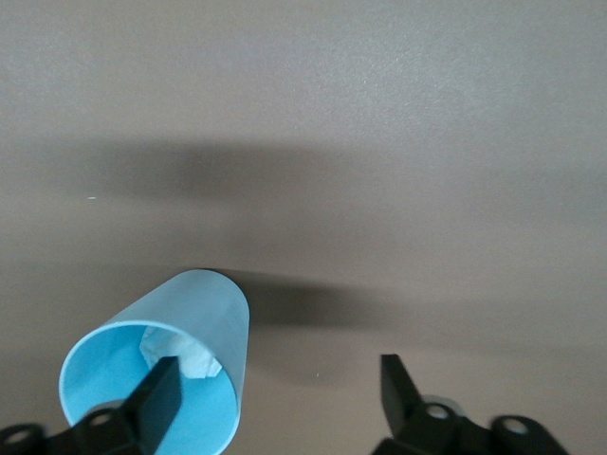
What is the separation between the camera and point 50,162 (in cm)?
20.8

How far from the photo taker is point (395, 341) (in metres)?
0.234

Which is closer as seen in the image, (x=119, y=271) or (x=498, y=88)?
(x=498, y=88)

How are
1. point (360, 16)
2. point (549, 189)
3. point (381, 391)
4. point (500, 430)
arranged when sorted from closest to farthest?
point (500, 430) < point (381, 391) < point (360, 16) < point (549, 189)

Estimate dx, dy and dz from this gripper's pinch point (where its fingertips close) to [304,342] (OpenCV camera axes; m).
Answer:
(0.010, 0.013, 0.072)

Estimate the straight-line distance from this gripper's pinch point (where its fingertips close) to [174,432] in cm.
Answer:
7.0

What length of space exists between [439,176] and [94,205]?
0.655 ft

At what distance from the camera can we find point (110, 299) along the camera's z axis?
23.2 cm

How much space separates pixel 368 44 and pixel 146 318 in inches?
6.58

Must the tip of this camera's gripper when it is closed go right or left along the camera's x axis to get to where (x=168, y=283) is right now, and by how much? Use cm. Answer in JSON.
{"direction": "left", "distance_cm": 6.4}

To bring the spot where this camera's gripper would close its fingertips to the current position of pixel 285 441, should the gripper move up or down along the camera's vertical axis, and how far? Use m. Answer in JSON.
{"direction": "down", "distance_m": 0.091}

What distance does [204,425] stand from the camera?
17.7 centimetres

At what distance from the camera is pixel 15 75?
0.642 feet

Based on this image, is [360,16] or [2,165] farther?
[2,165]

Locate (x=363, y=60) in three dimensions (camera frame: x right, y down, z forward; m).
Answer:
(0.030, -0.087, 0.188)

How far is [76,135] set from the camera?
0.667 feet

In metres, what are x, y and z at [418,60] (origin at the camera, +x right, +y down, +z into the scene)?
(0.058, -0.087, 0.188)

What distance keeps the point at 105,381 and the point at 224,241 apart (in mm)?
94

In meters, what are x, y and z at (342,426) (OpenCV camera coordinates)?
(0.026, 0.137, 0.254)

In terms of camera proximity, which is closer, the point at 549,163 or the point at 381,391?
the point at 381,391

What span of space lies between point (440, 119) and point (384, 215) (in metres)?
0.059

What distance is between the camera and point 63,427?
0.262 m

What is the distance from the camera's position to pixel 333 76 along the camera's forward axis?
0.191m

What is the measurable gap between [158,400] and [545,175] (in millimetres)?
218

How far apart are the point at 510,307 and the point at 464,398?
2.80 inches

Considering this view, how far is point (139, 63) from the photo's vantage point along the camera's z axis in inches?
7.57

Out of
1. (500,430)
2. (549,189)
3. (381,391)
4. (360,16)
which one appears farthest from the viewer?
(549,189)
